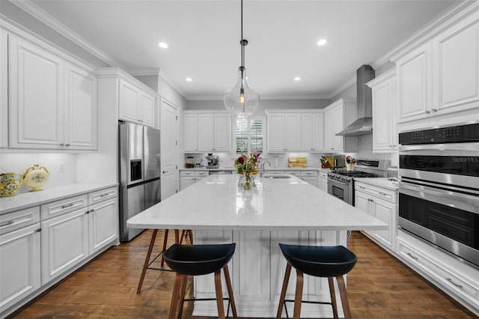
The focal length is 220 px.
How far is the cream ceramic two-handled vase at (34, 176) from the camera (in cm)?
231.2
